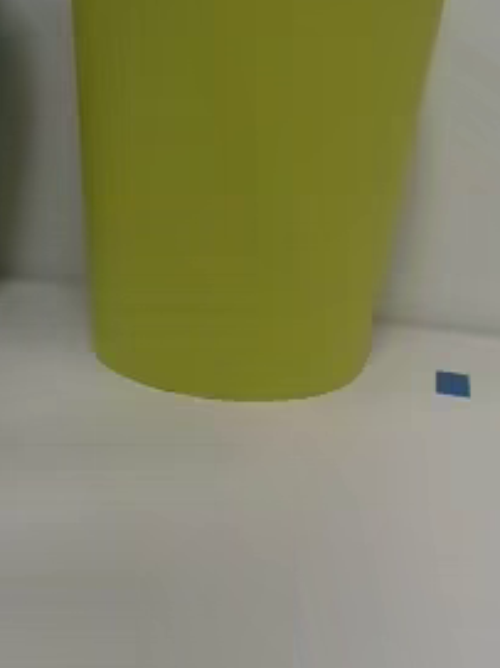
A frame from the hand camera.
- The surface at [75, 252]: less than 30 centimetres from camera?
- nope
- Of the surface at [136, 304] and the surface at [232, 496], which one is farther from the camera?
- the surface at [136, 304]
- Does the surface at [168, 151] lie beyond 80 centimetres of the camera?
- nope
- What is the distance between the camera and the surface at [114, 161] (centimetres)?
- 48.0 centimetres
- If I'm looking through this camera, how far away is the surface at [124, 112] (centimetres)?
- 46.5 centimetres
